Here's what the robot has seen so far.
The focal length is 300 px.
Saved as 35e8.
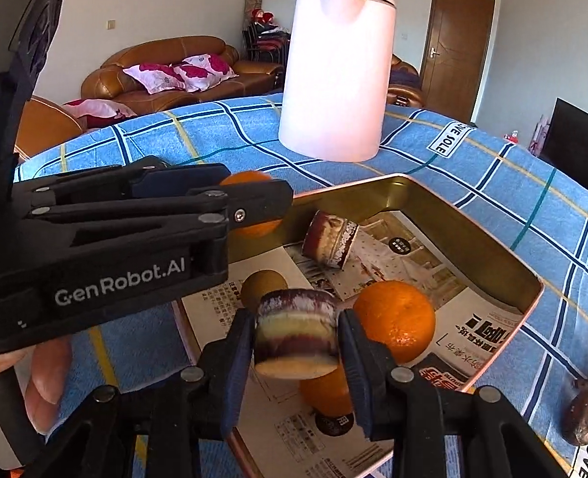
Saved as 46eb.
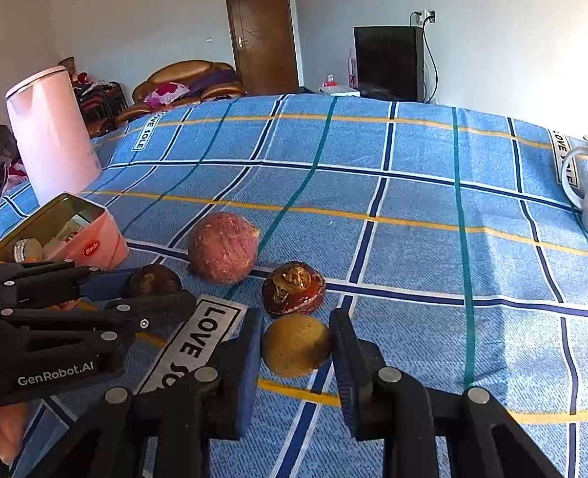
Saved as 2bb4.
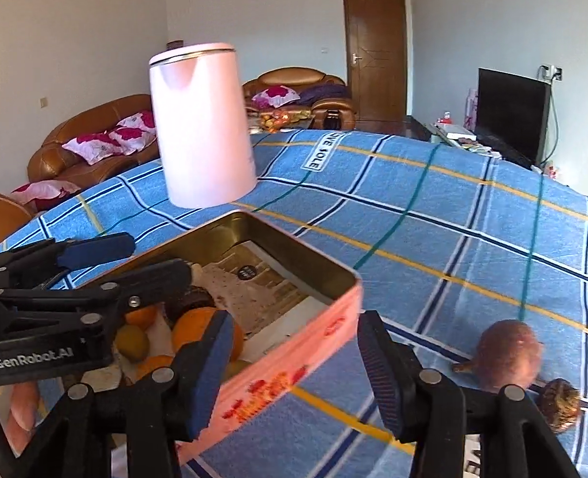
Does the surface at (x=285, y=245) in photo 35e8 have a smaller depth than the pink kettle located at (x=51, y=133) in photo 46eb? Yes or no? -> Yes
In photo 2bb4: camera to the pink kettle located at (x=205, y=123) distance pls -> 13.5 in
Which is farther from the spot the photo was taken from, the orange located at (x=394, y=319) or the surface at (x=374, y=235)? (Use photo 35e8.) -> The surface at (x=374, y=235)
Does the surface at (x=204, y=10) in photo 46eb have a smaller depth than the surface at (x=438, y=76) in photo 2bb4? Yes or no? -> No
